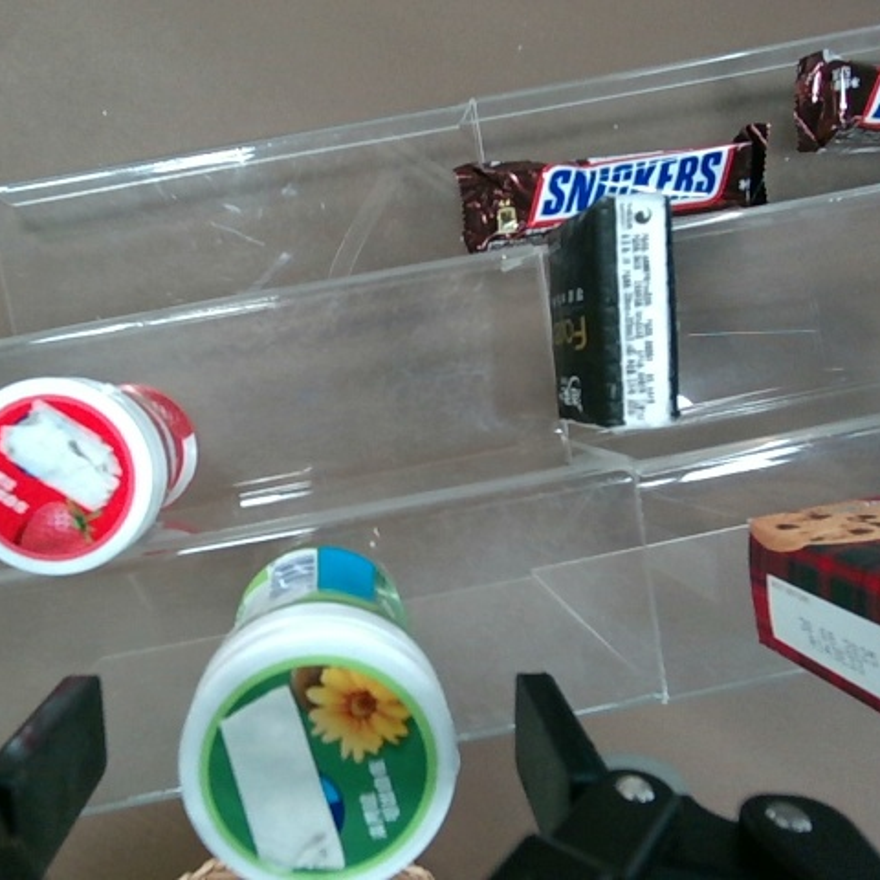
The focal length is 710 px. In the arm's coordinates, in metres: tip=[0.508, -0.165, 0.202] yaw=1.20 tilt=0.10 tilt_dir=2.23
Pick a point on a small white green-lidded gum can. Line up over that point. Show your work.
Small white green-lidded gum can: pixel (318, 743)
Where the gripper would land: (312, 683)
Error right in the picture ≈ 0.001 m
Error up in the picture ≈ -0.003 m
Picture right, in the arm's axes = (cos(yaw), sin(yaw)) = (cos(1.20), sin(1.20)) = (0.362, 0.932)
Picture up, in the arm's axes = (-sin(yaw), cos(yaw)) = (-0.932, 0.362)
Move = error right × picture right + error up × picture up = 0.001 × (0.362, 0.932) + (-0.003) × (-0.932, 0.362) = (0.003, 0.000) m
New position = tip + move = (0.508, -0.165) + (0.003, 0.000) = (0.511, -0.165) m
Distance to move = √(0.003² + 0.000²) = 0.003 m
Lined up before moving (within 0.02 m)? 0.003 < 0.02, so yes
